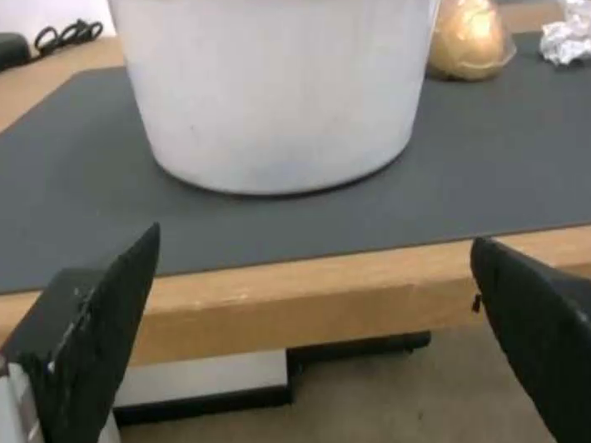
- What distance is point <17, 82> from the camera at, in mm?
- 512 mm.
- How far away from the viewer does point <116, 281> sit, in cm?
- 9.9 cm.
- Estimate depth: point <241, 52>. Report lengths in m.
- 0.206 m.
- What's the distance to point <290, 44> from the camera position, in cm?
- 20.7 cm.
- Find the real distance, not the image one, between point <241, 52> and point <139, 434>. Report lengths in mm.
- 1067 mm.
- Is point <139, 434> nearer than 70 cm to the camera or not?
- No.
